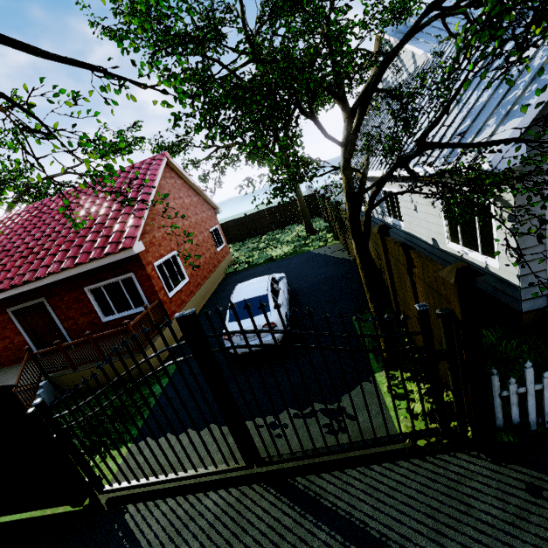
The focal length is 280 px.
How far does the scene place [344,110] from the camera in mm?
4968

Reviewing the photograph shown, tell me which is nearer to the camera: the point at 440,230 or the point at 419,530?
the point at 419,530

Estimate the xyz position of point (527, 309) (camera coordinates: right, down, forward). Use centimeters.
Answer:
(470, 67, 520)

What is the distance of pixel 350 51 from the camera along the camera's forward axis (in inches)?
127

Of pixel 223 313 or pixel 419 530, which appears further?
pixel 223 313

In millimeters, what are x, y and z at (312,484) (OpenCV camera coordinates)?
(570, 3104, 4109)

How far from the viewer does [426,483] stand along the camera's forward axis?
12.0 feet

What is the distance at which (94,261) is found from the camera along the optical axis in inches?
349

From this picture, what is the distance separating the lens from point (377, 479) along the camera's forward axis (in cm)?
390

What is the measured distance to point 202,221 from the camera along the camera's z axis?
15.9 meters

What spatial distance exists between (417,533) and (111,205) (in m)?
12.4

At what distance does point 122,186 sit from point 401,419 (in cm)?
1264

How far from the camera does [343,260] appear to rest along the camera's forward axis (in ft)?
41.4

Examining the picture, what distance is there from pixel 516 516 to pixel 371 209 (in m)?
4.22

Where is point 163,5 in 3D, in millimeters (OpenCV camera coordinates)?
(-2274, -5549, 5803)

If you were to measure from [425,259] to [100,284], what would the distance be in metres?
10.1

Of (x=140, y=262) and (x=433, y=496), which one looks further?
(x=140, y=262)

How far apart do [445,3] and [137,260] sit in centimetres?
1838

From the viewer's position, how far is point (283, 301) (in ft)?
27.6

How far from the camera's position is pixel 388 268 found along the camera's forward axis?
6.23 meters

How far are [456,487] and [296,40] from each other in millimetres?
5704

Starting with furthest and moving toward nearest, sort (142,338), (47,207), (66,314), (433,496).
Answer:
(47,207) → (66,314) → (142,338) → (433,496)

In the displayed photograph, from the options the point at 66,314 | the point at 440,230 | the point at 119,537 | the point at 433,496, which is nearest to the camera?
the point at 433,496
